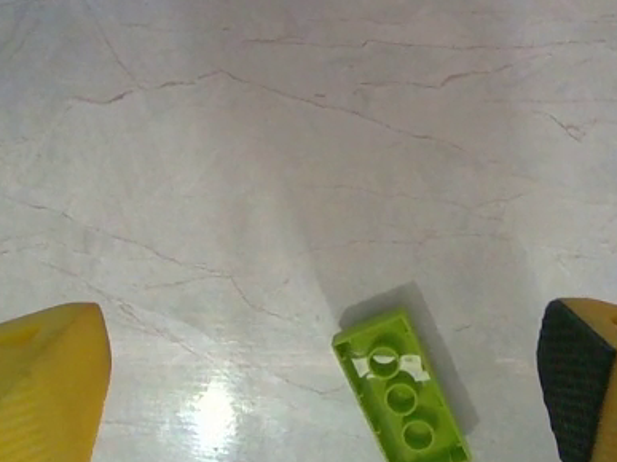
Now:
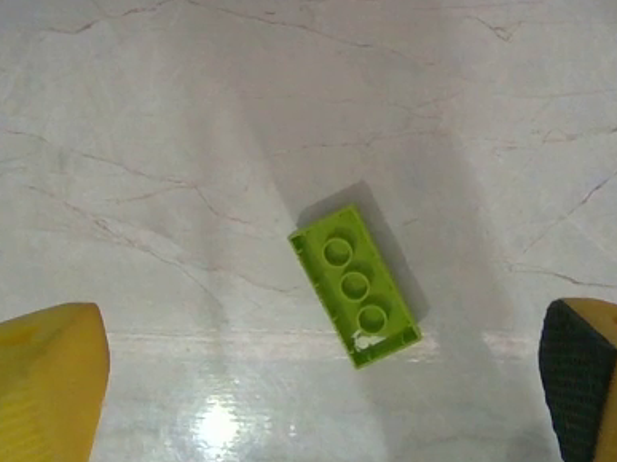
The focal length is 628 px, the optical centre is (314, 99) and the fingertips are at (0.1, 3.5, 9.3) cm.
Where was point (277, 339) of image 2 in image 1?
[312, 443]
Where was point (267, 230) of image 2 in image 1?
[306, 328]
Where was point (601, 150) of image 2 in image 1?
out of view
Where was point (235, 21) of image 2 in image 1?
[281, 102]
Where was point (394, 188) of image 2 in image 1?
[447, 292]
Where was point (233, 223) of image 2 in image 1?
[270, 318]
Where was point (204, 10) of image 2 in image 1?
[248, 87]
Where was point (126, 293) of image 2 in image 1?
[152, 385]
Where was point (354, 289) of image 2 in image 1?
[400, 400]
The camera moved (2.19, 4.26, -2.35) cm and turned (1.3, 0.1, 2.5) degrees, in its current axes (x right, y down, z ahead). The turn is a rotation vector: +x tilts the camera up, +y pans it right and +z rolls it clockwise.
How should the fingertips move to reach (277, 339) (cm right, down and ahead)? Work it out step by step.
In image 1: (312, 443)
Lens distortion: small
With the camera's turn undone = (312, 443) rotated by (-1.3, -0.1, -2.5) degrees = (326, 462)
Shift in y = 462 − 339 = 123 px
Pixels from centre = 462 − 99 = 363 px
Depth = (focal length × move down − pixels from centre × move ahead) ÷ shift = (628 × 4.26 − 363 × (-2.35)) ÷ 123 = (2675.28 − (-853.05)) ÷ 123 = 3528.33 ÷ 123 = 28.7 cm
Right of the camera = (x − centre x) × depth ÷ focal length = (277 − 314) × 28.7 ÷ 628 = -1.7 cm
Down from the camera = (y − centre y) × depth ÷ focal length = (339 − 99) × 28.7 ÷ 628 = 11.0 cm
Offset = (right, down, depth) − fingertips = (-1.7, 11.0, 28.7) − (0.1, 3.5, 9.3) = (-1.8, 7.5, 19.4) cm
If I closed now, would that point be between the fingertips? no
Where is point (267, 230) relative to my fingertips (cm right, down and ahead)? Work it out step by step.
In image 1: (306, 328)
Lens distortion: small
With the camera's turn undone = (306, 328) rotated by (-1.3, -0.1, -2.5) degrees = (315, 344)
Shift in y = 344 − 230 = 114 px
Pixels from centre = 344 − 99 = 245 px
Depth = (focal length × move down − pixels from centre × move ahead) ÷ shift = (628 × 4.26 − 245 × (-2.35)) ÷ 114 = (2675.28 − (-575.75)) ÷ 114 = 3251.03 ÷ 114 = 28.5 cm
Right of the camera = (x − centre x) × depth ÷ focal length = (267 − 314) × 28.5 ÷ 628 = -2.1 cm
Down from the camera = (y − centre y) × depth ÷ focal length = (230 − 99) × 28.5 ÷ 628 = 5.9 cm
Offset = (right, down, depth) − fingertips = (-2.1, 5.9, 28.5) − (0.1, 3.5, 9.3) = (-2.2, 2.4, 19.2) cm
If I closed now, would that point be between the fingertips? no
